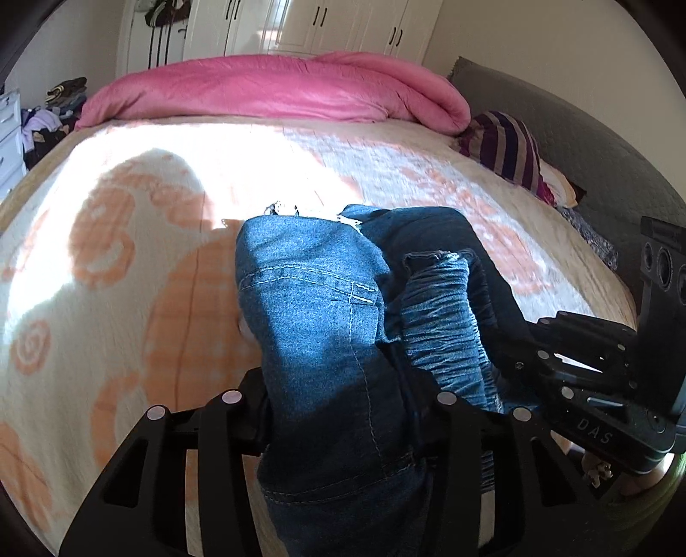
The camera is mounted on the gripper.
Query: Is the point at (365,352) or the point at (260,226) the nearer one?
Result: the point at (365,352)
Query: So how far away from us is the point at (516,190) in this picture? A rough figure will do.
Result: 749 millimeters
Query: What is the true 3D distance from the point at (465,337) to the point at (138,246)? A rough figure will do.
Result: 290 millimeters
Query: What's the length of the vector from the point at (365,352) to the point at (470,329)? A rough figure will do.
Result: 53 millimeters
